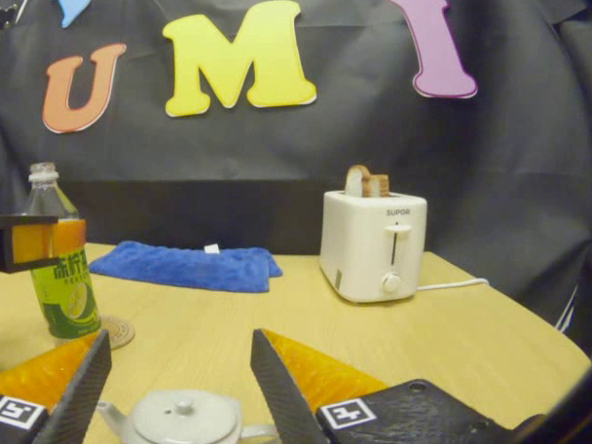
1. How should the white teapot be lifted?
By its handle, keeping it level.
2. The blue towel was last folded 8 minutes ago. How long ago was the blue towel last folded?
It was last folded 8 minutes ago.
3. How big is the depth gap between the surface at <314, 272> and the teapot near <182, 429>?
47.3 cm
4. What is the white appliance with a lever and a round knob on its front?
It is a toaster.
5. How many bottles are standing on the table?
There is one bottle on the table.
